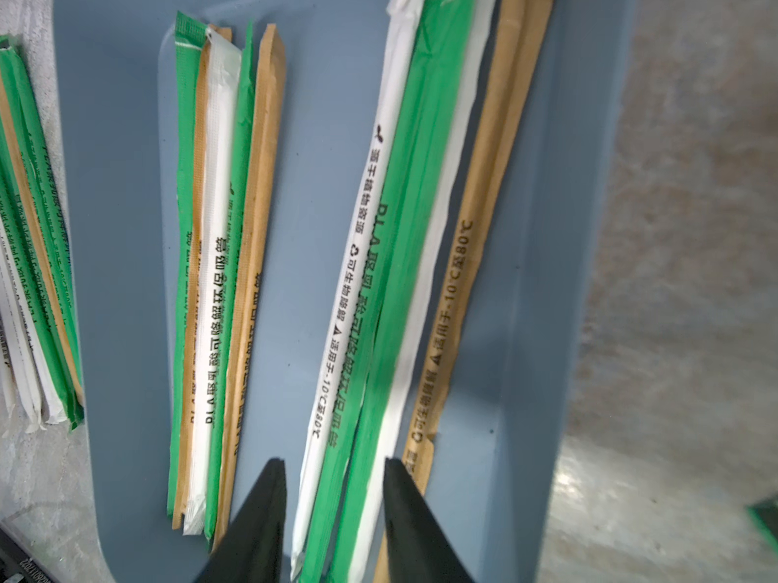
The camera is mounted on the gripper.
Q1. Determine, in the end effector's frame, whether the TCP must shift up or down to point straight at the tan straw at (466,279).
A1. Up.

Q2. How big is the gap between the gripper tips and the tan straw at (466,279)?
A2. Roughly 69 millimeters.

